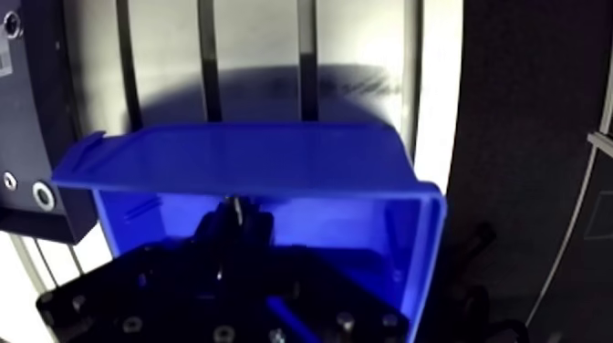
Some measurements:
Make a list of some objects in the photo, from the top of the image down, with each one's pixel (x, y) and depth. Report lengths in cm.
1. black metal block: [38, 125], 15.4 cm
2. blue plastic bin: [356, 187], 10.5 cm

